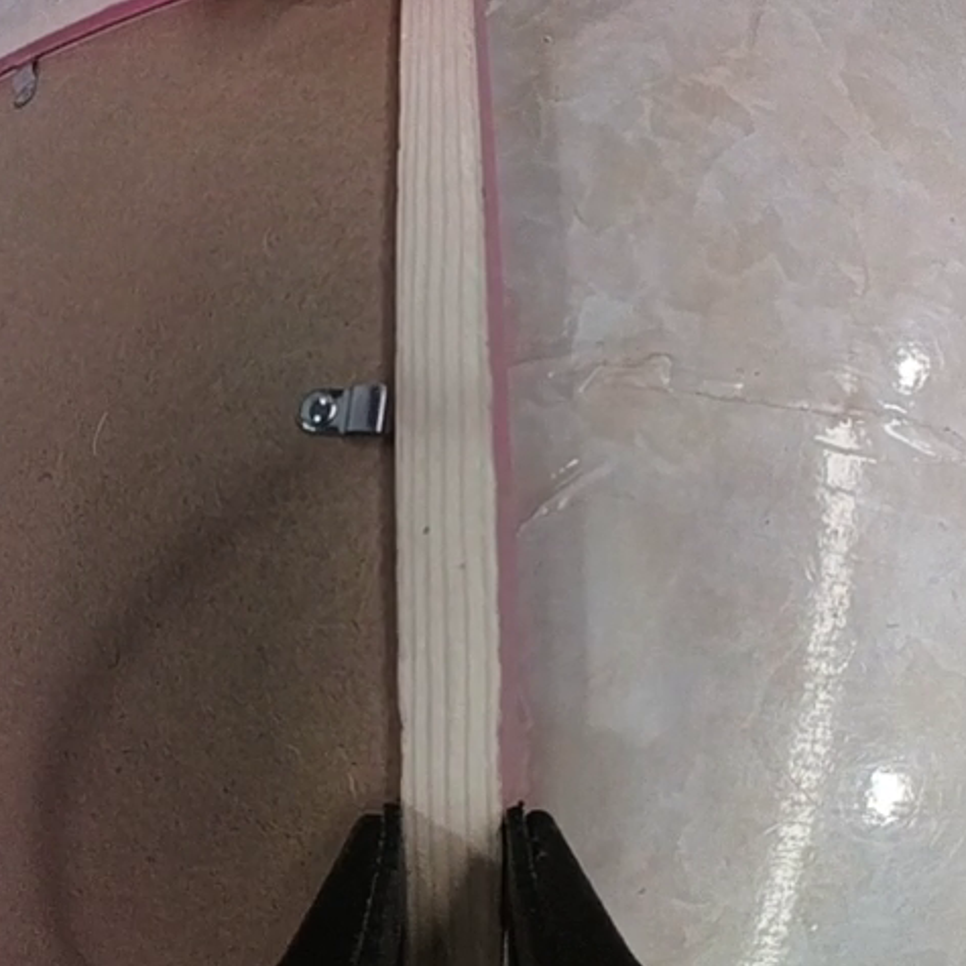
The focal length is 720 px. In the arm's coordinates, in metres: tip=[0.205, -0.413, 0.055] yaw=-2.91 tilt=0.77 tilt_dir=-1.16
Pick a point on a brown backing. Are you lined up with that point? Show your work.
Brown backing: at (94, 607)
Spot straight below the gripper: (452, 840)
Gap right in the image ≈ -0.090 m
Gap up in the image ≈ 0.041 m
Image right, in the arm's axes = (cos(yaw), sin(yaw)) = (cos(-2.91), sin(-2.91)) = (-0.973, -0.230)
Image up, in the arm's axes = (-sin(yaw), cos(yaw)) = (0.230, -0.973)
Move = gap right · image right + gap up · image up = -0.090 · (-0.973, -0.230) + 0.041 · (0.230, -0.973) = (0.097, -0.019) m
New position = tip + move = (0.205, -0.413) + (0.097, -0.019) = (0.302, -0.432) m
Length of the move = √(0.097² + (-0.019)²) = 0.099 m
Lined up (within 0.02 m)? 0.099 ≥ 0.02, so no
